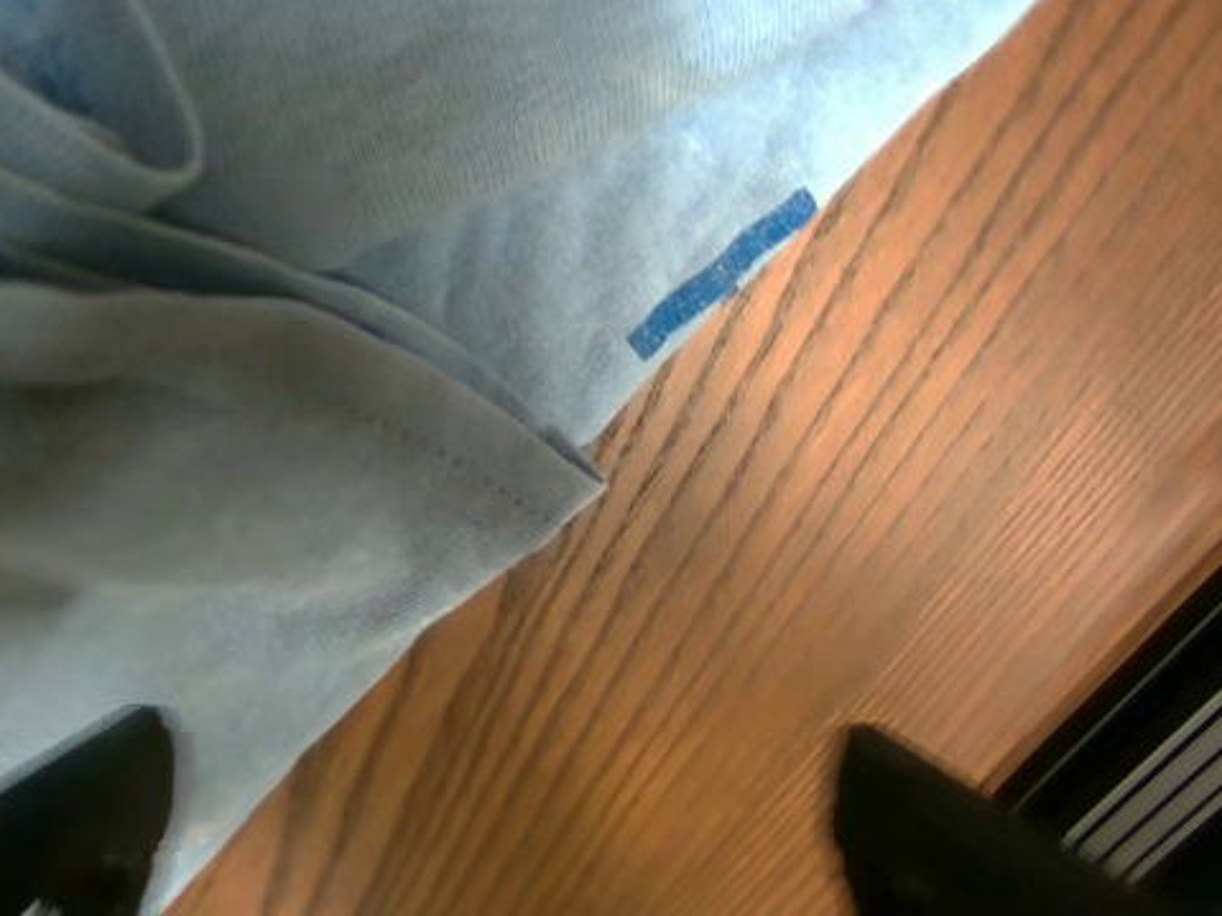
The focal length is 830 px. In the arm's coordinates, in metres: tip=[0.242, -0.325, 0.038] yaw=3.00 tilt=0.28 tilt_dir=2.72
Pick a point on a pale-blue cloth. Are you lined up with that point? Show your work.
Pale-blue cloth: at (197, 281)
Where the gripper would land: (434, 546)
Gap right in the picture ≈ -0.027 m
Gap up in the picture ≈ 0.046 m
Picture right, in the arm's axes = (cos(yaw), sin(yaw)) = (cos(3.00), sin(3.00)) = (-0.990, 0.141)
Picture up, in the arm's axes = (-sin(yaw), cos(yaw)) = (-0.141, -0.990)
Move = gap right × picture right + gap up × picture up = -0.027 × (-0.990, 0.141) + 0.046 × (-0.141, -0.990) = (0.020, -0.049) m
Goal = tip + move = (0.242, -0.325) + (0.020, -0.049) = (0.262, -0.374) m
Distance to move = √(0.020² + (-0.049)²) = 0.053 m
Lined up (within 0.02 m)? 0.053 ≥ 0.02, so no
